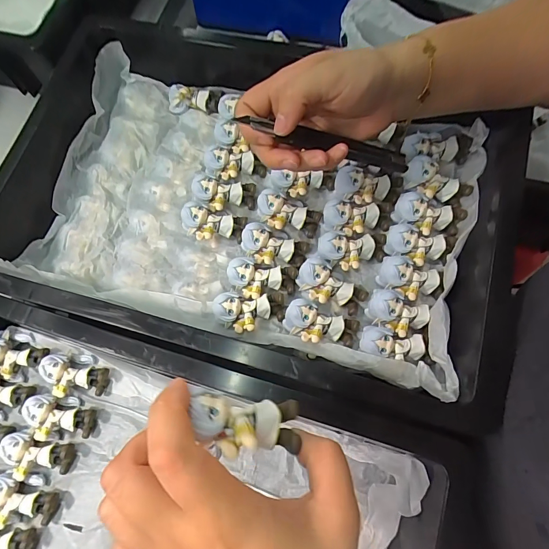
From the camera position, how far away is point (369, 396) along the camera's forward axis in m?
0.236

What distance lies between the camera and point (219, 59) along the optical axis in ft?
1.263

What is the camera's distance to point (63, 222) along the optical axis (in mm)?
372

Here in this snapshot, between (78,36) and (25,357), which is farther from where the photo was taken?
(78,36)

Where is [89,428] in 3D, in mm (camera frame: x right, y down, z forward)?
(-172, 143, 304)

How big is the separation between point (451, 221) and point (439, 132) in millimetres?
96

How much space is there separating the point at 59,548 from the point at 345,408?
28.1cm

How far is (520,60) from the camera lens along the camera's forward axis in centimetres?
27.2

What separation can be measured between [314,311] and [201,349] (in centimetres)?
10.3

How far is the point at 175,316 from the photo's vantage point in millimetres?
316

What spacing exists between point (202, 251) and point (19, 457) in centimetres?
24.8

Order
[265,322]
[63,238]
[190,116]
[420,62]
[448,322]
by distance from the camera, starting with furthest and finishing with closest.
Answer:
[190,116], [63,238], [265,322], [448,322], [420,62]

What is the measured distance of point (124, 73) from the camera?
409 millimetres

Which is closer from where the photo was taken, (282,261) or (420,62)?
(420,62)

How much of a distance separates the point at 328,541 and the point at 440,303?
0.217 meters

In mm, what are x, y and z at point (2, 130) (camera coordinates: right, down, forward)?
(-339, -176, 439)

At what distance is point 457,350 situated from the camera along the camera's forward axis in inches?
10.99

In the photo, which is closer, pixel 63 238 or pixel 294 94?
pixel 294 94

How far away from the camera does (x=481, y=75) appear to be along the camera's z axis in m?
0.271

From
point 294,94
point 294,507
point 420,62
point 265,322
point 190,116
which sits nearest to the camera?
point 294,507

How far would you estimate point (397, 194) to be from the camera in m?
0.358

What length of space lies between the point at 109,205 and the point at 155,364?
7.96 inches

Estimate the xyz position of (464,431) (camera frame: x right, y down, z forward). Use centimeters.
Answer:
(12.6, 10.6, 22.8)
